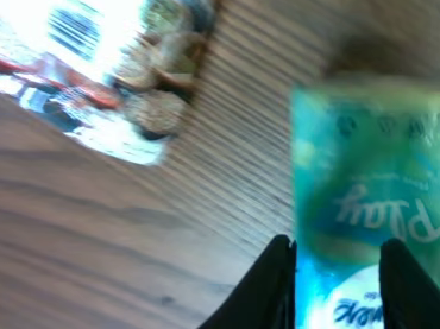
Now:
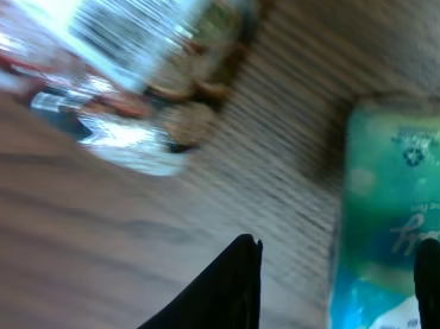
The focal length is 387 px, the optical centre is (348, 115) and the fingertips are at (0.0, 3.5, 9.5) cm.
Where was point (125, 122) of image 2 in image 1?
[102, 113]
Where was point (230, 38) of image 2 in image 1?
[182, 29]
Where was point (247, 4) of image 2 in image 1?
out of view
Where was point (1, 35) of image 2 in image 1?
out of view
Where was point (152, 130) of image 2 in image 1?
[126, 118]
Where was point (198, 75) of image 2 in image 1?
[156, 65]
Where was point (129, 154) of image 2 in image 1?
[111, 143]
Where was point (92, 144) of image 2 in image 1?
[79, 135]
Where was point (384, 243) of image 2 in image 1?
[329, 214]
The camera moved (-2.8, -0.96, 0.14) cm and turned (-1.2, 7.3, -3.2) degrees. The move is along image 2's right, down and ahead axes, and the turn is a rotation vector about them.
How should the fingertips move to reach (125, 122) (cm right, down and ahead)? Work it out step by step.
In image 1: (102, 113)
Lens distortion: small
Without the rotation = (102, 113) rotated by (1.2, -7.3, 3.2) degrees = (27, 88)
Shift in x = 27 − 125 = -98 px
Pixels from centre = 27 − 348 = -321 px
Depth = (focal length × move right − pixels from centre × move ahead) ÷ shift = (387 × (-2.8) − (-321) × 0.14) ÷ (-98) = (-1083.6 − (-44.94)) ÷ (-98) = -1038.66 ÷ (-98) = 10.6 cm
Right of the camera = (x − centre x) × depth ÷ focal length = (125 − 348) × 10.6 ÷ 387 = -6.1 cm
Down from the camera = (y − centre y) × depth ÷ focal length = (122 − 115) × 10.6 ÷ 387 = 0.2 cm
From the fingertips = (right, down, depth) − fingertips = (-6.1, 0.2, 10.6) − (0.0, 3.5, 9.5) = (-6.1, -3.3, 1.1) cm
Between the fingers? no
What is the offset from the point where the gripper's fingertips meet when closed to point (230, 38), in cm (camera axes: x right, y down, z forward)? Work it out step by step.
In image 1: (182, 29)
Lens distortion: small
Without the rotation = (182, 29) rotated by (1.2, -7.3, 3.2) degrees = (125, 3)
Shift in x = 125 − 230 = -105 px
Pixels from centre = 125 − 348 = -223 px
Depth = (focal length × move right − pixels from centre × move ahead) ÷ shift = (387 × (-2.8) − (-223) × 0.14) ÷ (-105) = (-1083.6 − (-31.22)) ÷ (-105) = -1052.38 ÷ (-105) = 10.0 cm
Right of the camera = (x − centre x) × depth ÷ focal length = (230 − 348) × 10.0 ÷ 387 = -3.0 cm
Down from the camera = (y − centre y) × depth ÷ focal length = (38 − 115) × 10.0 ÷ 387 = -2.0 cm
From the fingertips = (right, down, depth) − fingertips = (-3.0, -2.0, 10.0) − (0.0, 3.5, 9.5) = (-3.0, -5.5, 0.5) cm
Between the fingers? no
